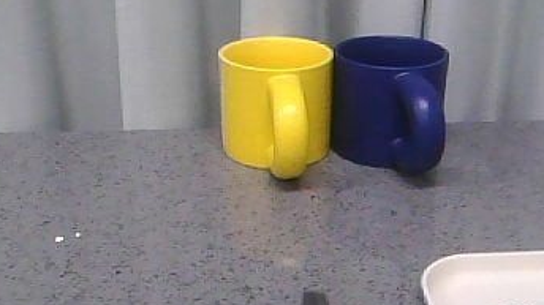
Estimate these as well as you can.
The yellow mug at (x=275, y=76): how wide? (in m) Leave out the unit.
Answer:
0.084
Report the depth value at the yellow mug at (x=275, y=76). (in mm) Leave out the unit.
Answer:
565
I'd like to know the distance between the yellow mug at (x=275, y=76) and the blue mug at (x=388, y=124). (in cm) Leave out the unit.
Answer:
9.3
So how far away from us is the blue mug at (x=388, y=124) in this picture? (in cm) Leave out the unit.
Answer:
58.6
